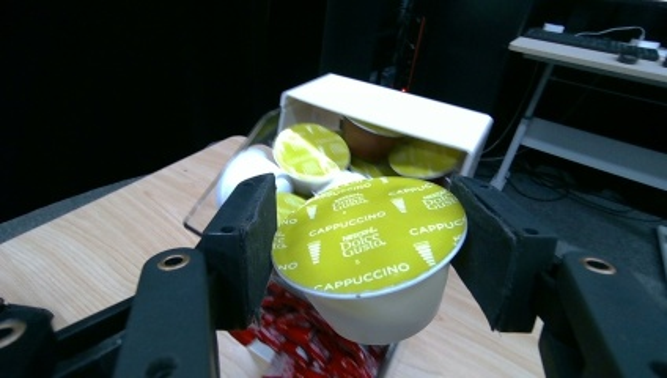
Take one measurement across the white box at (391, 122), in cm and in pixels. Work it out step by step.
True size ≈ 14.1 cm
Endpoints: (282, 96), (483, 145)
Size in pixels = √((483 − 282)² + (145 − 96)²) = 207 px
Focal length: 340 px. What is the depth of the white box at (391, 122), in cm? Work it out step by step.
Distance = focal length × true size / size in pixels = 340 × 14.1 / 207 = 23.2 cm
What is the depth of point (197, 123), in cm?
128.9
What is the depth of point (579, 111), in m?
1.59
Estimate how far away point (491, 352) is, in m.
0.36
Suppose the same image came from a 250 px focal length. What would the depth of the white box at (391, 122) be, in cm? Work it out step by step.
Distance = focal length × true size / size in pixels = 250 × 14.1 / 207 = 17.0 cm
